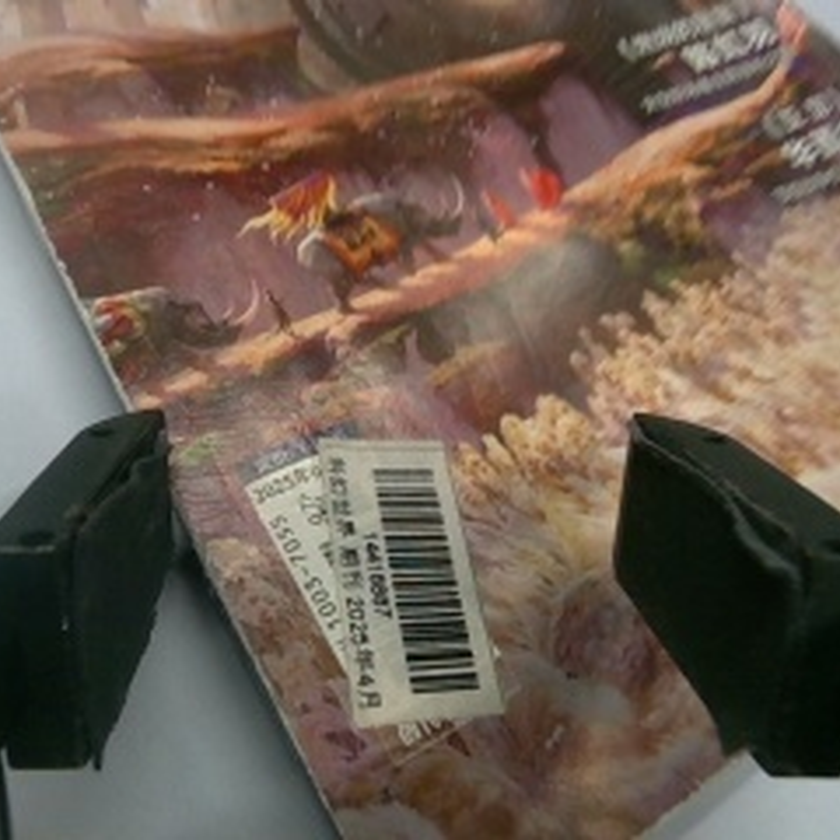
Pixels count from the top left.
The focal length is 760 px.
The distance from the white paper barcode sticker at pixel x=421, y=673 to the magazine at pixel x=449, y=229 is 7.7 cm.
The white paper barcode sticker at pixel x=421, y=673 is roughly 1.7 cm across.
When the white paper barcode sticker at pixel x=421, y=673 and the magazine are compared by distance to the camera, the closer is the white paper barcode sticker.
Measured end to end, the white paper barcode sticker at pixel x=421, y=673 is approximately 3.4 cm.
